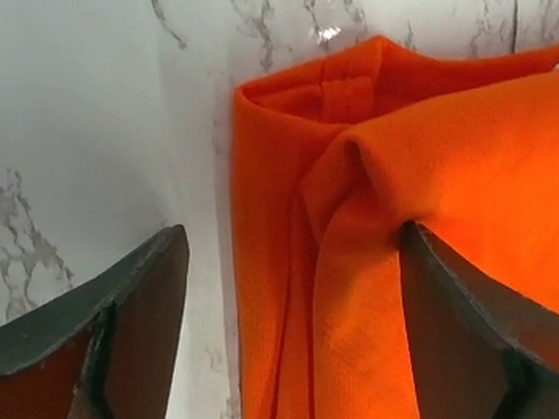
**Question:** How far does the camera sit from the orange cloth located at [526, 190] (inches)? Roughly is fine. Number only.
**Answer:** 7

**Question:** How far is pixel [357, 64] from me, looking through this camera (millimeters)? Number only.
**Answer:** 160

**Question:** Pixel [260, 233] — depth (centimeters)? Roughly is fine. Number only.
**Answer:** 16

